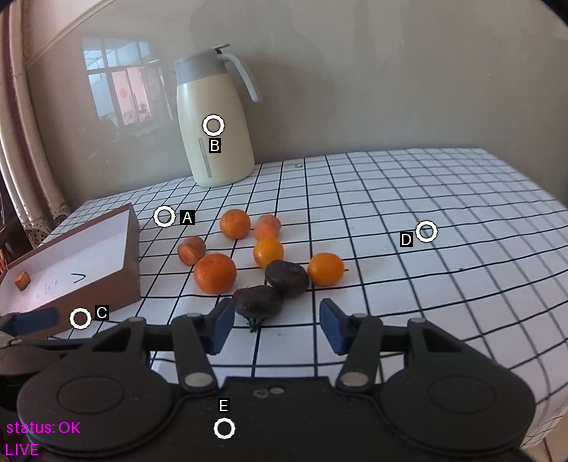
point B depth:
43.0 cm
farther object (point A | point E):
point A
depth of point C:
23.9 cm
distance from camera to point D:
28.1 cm
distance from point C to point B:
37.3 cm
